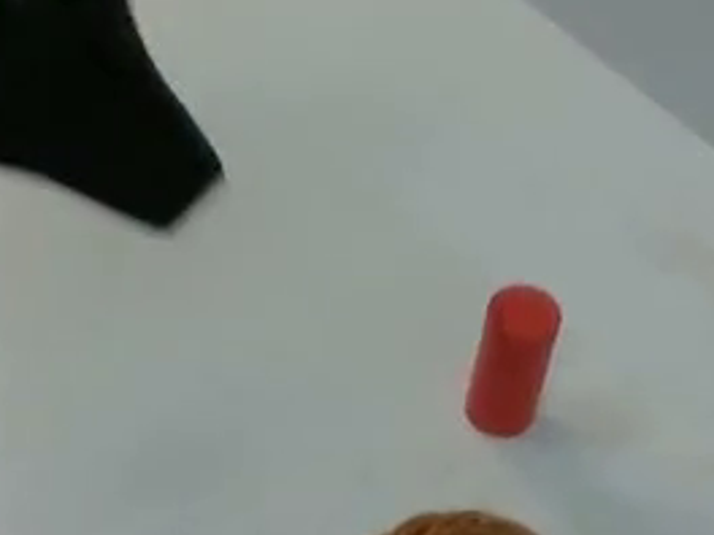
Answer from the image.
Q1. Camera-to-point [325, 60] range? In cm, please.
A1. 85.4

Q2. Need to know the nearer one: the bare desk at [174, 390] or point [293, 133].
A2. bare desk at [174, 390]

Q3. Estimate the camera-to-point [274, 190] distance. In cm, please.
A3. 77.8

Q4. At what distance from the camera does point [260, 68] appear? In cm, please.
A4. 84.3

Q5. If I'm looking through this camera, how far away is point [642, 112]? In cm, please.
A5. 85.2

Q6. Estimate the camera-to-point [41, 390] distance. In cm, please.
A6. 67.4

